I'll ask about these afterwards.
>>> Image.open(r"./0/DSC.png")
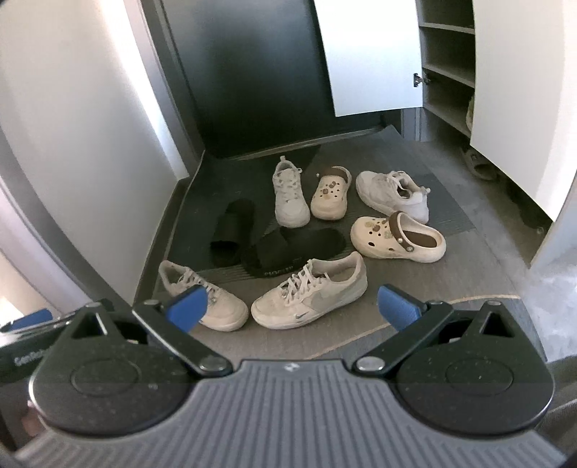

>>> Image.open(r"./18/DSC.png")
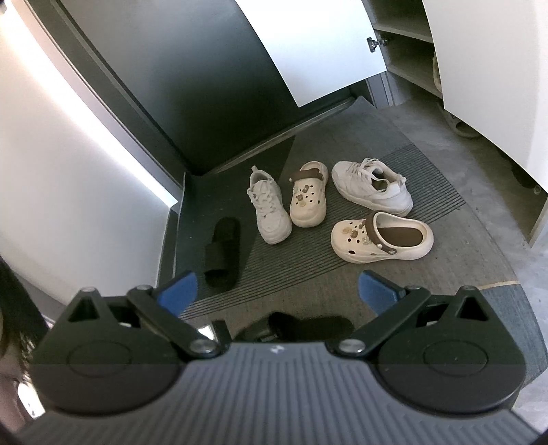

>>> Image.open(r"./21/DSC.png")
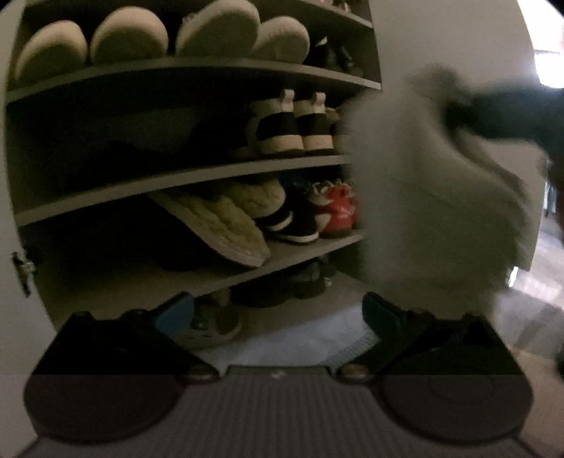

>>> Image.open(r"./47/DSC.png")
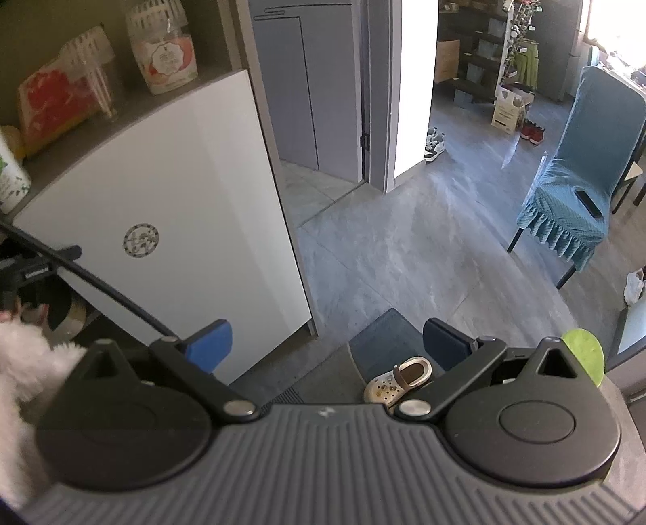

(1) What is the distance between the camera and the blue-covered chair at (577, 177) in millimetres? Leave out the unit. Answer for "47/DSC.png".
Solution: 985
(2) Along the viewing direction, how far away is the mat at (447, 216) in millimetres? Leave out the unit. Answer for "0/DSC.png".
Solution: 724
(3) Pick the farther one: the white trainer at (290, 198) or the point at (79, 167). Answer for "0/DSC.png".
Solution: white trainer at (290, 198)
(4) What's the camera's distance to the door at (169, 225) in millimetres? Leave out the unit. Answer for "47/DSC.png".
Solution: 393
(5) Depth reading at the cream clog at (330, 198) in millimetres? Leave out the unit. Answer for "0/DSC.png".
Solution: 792
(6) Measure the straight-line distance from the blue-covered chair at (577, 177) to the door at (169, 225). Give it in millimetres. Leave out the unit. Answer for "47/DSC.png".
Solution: 1514
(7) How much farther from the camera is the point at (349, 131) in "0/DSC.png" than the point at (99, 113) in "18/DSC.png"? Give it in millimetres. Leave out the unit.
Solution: 478
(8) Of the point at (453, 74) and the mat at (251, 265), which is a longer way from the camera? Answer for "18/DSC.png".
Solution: mat at (251, 265)
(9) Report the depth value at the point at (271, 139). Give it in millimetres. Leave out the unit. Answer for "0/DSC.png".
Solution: 1231
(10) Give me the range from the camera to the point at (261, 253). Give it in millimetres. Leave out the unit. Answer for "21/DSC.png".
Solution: 421
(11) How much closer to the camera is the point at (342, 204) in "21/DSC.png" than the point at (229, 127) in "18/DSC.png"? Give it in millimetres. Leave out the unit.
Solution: 553
